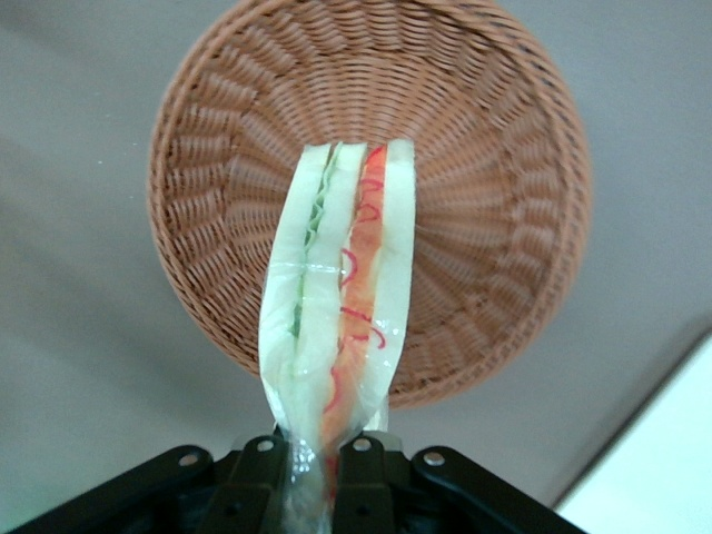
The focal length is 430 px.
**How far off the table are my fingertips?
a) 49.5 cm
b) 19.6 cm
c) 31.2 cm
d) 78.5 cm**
b

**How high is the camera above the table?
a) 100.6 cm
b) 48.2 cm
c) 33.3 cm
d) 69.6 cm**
c

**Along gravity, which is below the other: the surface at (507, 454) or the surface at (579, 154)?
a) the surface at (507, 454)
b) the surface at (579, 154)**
a

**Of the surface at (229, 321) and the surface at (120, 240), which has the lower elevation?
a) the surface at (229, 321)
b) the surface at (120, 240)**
b

